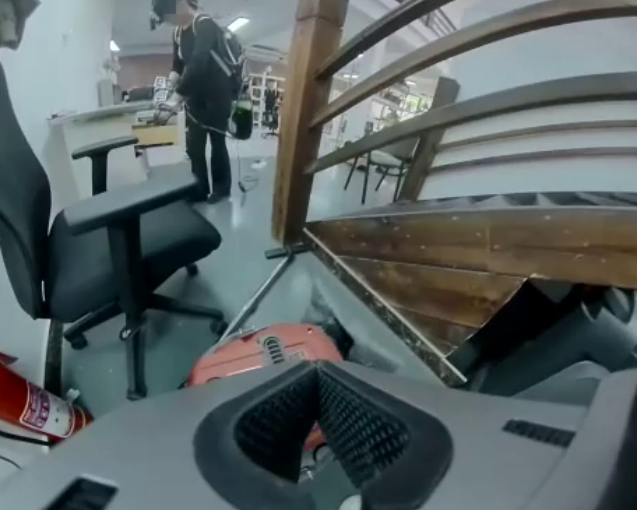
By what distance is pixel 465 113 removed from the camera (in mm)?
411

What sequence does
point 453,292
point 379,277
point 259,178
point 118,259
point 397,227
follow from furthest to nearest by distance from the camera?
1. point 259,178
2. point 379,277
3. point 397,227
4. point 453,292
5. point 118,259

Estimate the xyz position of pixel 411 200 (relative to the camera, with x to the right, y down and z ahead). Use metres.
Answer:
(0.945, -0.557, 2.023)

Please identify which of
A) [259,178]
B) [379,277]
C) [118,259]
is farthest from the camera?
[259,178]

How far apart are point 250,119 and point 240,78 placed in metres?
0.34

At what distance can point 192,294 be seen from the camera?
0.88 meters

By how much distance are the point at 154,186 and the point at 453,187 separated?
6.818ft

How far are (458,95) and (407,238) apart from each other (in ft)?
5.55

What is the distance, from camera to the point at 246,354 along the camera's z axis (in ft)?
1.05

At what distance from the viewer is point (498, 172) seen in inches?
52.58

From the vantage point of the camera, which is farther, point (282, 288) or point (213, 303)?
point (282, 288)

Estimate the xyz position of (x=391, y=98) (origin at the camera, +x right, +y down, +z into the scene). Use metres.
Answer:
(1.438, -3.066, 3.482)

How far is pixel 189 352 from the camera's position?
2.244ft

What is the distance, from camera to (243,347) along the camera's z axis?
13.24 inches

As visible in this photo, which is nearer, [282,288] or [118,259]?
[118,259]

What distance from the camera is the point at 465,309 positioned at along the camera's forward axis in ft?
2.11

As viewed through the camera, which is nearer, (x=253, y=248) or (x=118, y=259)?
(x=118, y=259)

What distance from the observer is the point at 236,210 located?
5.011ft

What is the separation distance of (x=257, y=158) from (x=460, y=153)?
232.3 centimetres

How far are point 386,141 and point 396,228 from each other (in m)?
0.33

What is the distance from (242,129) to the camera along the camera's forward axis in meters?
1.44

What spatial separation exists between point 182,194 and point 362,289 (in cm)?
87.5

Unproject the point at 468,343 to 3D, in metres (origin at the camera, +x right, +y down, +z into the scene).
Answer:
(0.585, 0.341, 0.689)
